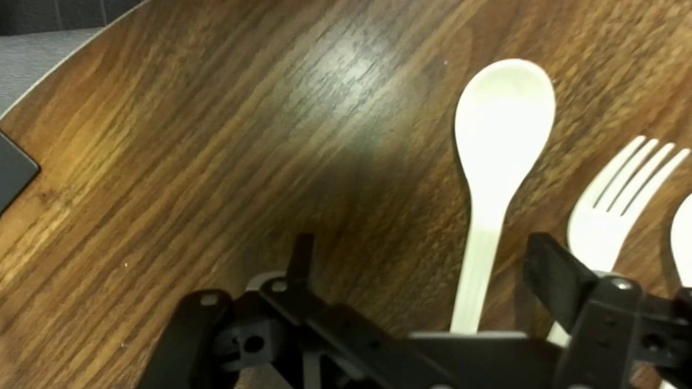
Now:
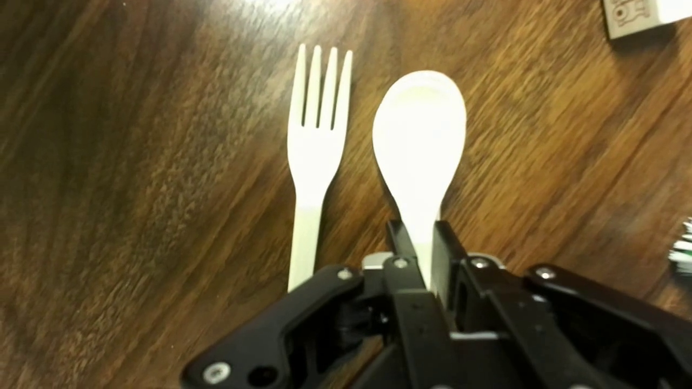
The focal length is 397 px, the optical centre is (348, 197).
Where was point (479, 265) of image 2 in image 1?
on the gripper
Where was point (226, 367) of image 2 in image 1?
on the gripper
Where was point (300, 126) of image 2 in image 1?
[591, 208]
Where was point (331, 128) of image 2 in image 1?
[621, 214]
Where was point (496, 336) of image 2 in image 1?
on the gripper
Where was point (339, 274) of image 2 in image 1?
on the gripper
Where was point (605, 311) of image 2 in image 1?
on the gripper
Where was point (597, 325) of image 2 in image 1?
on the gripper
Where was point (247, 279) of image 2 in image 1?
hidden
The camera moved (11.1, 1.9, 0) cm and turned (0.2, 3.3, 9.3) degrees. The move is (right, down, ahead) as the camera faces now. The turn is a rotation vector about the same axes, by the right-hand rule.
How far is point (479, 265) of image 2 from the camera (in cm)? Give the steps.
Same point in image 1: it moves with the camera, so can't triangulate
Depth by eye ≈ 12.7 cm
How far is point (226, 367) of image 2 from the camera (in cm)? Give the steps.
Same point in image 1: it moves with the camera, so can't triangulate
Depth by eye ≈ 8.3 cm
